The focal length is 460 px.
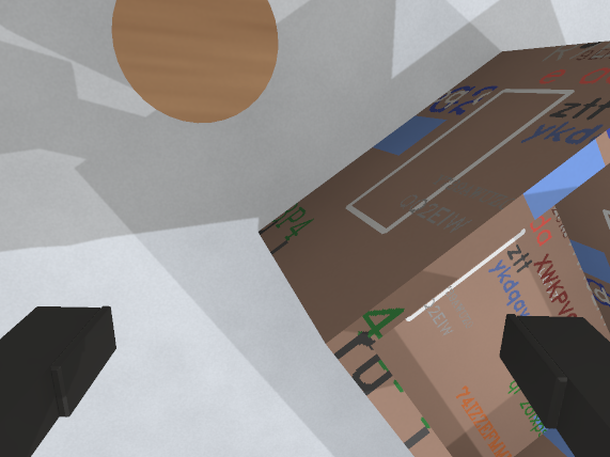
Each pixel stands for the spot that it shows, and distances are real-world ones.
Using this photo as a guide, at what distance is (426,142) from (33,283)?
0.358ft

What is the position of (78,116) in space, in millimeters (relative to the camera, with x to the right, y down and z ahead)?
(-56, -28, 113)

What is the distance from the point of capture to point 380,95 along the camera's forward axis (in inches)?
5.24

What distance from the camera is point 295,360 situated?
5.95 inches

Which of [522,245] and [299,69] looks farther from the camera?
[522,245]

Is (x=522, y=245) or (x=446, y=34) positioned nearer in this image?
(x=446, y=34)

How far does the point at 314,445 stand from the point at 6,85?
0.143 metres

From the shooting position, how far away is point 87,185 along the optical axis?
0.389 ft

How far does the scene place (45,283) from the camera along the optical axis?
0.123 metres

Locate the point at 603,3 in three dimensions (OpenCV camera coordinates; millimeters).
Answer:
(93, -70, 144)

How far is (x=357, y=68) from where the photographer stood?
12.9cm

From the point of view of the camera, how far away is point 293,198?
0.135 metres

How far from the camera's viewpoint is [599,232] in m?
0.146

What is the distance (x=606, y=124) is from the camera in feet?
0.267

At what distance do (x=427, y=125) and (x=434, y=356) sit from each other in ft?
0.269

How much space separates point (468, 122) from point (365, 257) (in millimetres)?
48

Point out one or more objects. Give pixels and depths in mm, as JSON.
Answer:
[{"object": "bin", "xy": [457, 218], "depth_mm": 84}, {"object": "cylinder", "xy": [194, 40], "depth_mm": 76}]
